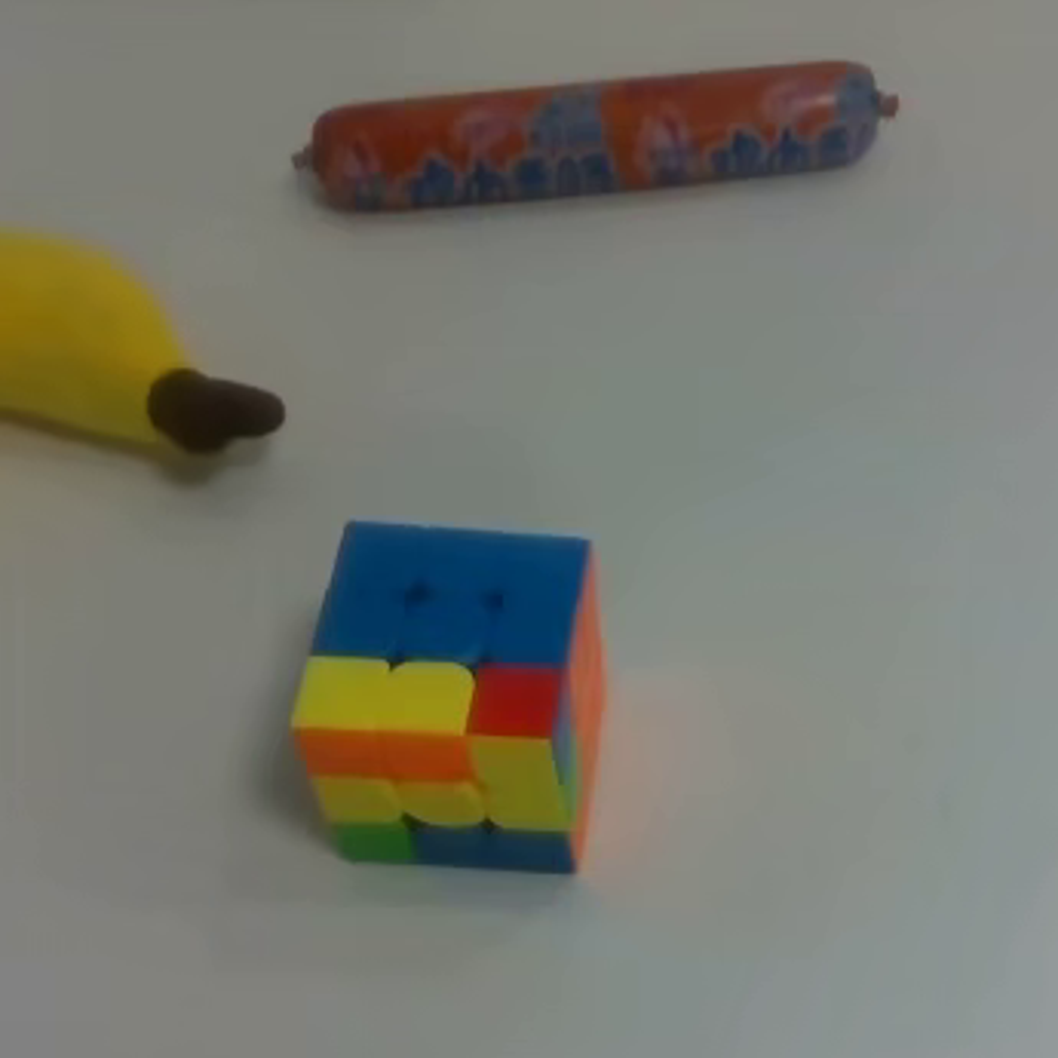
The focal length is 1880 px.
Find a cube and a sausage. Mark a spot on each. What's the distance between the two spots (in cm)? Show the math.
Cube: at (458, 700), depth ≈ 39.9 cm
Sausage: at (596, 130), depth ≈ 62.1 cm
Offset across the image ≈ 19.4 cm
Depth offset = 62.1 - 39.9 = 22.2 cm
Distance = √(offset across the image² + depth offset²) = √(19.4² + 22.2²) = 29.5 cm
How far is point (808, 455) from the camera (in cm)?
53.6
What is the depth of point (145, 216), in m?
0.63
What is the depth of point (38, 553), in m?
0.51
